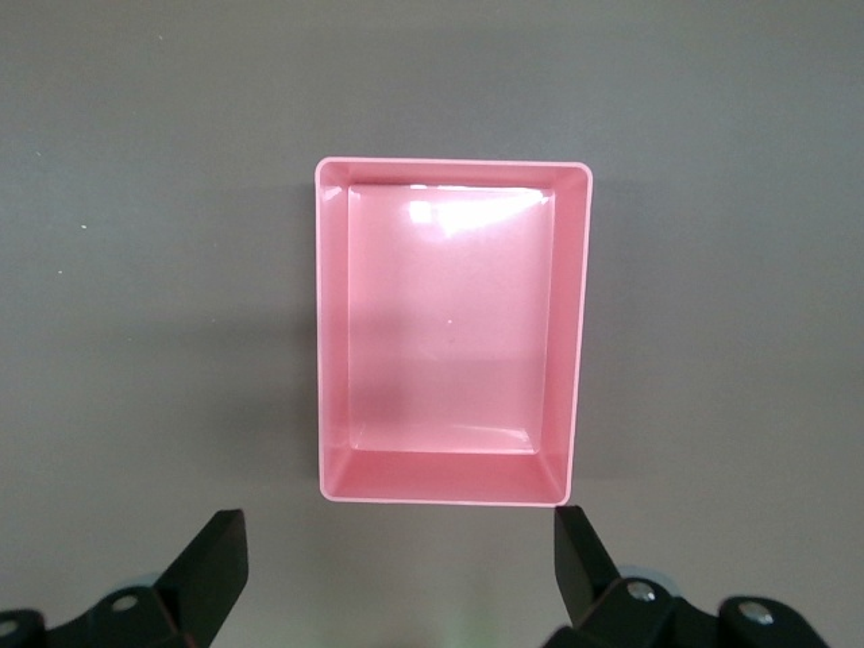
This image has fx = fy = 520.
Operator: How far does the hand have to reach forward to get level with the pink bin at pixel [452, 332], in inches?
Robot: 16.3 inches.
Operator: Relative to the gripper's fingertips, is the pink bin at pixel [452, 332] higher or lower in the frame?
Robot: Higher.
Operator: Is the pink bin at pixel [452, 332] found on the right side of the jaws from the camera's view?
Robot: Yes.
